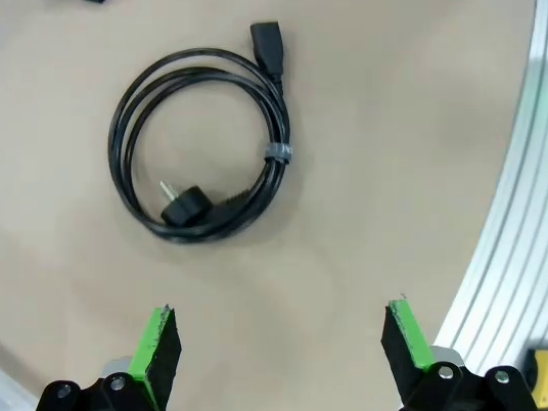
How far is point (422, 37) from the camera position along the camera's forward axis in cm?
28.5

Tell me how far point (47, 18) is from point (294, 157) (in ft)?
0.992

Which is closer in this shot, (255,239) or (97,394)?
(97,394)

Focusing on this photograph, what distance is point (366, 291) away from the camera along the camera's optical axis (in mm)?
285

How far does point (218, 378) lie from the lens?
290 mm

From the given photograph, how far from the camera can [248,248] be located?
29.0 cm

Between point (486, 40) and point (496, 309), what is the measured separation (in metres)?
0.339

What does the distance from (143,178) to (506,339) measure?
492 mm

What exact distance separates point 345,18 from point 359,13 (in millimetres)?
14

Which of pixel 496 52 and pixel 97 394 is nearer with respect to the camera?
pixel 97 394

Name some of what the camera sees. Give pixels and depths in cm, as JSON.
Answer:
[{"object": "tabletop", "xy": [396, 122], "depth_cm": 28.5}]

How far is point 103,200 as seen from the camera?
298mm

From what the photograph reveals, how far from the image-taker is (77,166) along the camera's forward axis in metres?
0.300

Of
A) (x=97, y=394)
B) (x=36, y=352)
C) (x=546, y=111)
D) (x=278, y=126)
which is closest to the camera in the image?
(x=97, y=394)

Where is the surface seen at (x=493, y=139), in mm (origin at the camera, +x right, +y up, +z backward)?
(190, 59, -280)

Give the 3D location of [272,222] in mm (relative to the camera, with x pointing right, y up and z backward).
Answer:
(-1, -13, -290)

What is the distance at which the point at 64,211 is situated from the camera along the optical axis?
30.0 centimetres

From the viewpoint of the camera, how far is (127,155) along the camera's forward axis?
0.957ft
